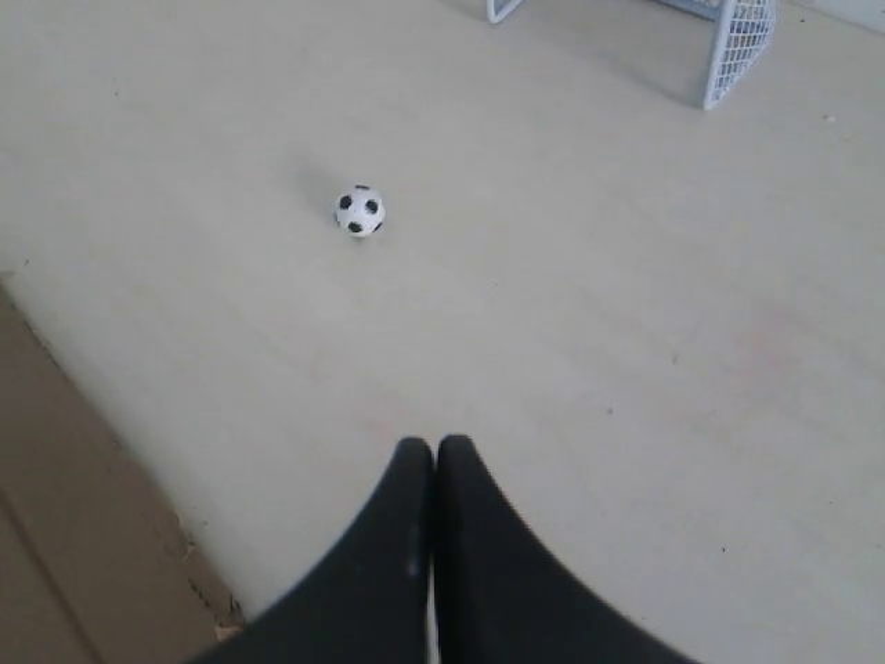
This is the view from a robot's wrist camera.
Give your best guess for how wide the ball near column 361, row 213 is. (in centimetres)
3.4cm
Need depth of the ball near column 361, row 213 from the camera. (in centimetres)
46.6cm
